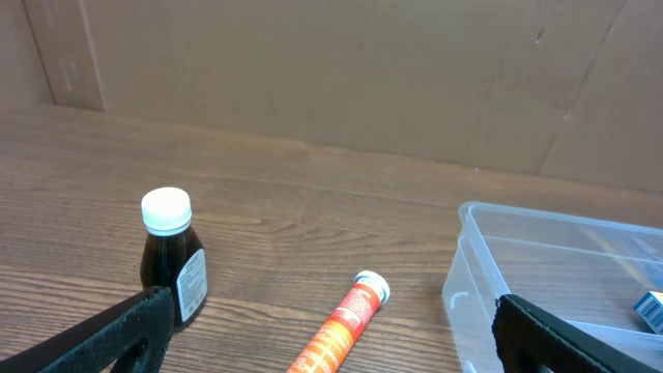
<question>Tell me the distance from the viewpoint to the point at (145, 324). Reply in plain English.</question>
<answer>Approximately 8.2 cm.</answer>
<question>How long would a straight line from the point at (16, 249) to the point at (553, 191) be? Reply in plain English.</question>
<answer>Somewhere around 72.6 cm.</answer>
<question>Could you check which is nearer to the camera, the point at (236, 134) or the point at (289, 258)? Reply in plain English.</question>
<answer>Looks like the point at (289, 258).</answer>
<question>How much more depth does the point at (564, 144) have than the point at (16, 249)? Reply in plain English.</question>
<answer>That's about 28.7 cm.</answer>
